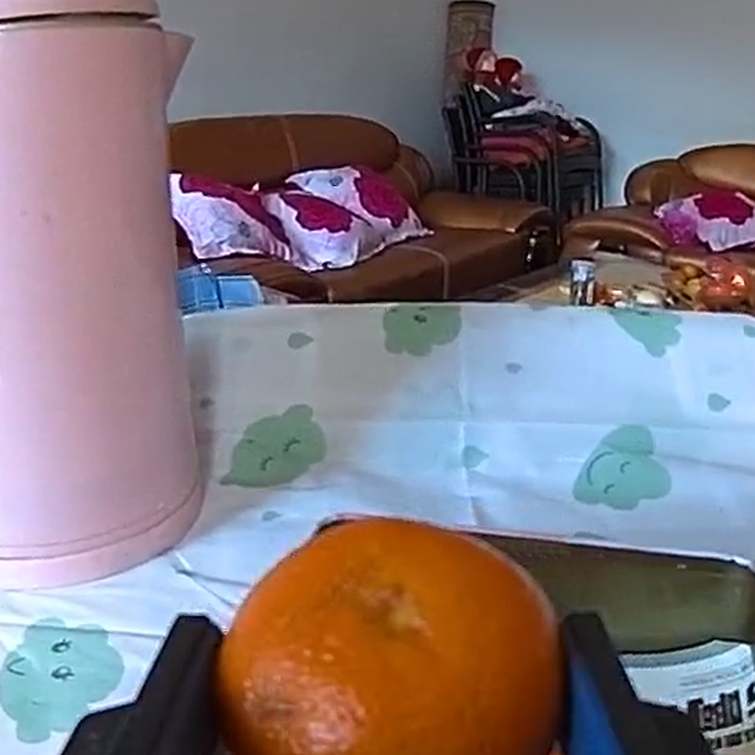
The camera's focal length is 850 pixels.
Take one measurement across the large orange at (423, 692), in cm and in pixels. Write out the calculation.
Physical span ≈ 4.4 cm
Endpoints: (219, 727), (563, 669)
Apparent span = √((563 − 219)² + (727 − 669)²) = 349 px
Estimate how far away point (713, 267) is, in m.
2.215
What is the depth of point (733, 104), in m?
3.864
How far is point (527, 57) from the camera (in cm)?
434.4
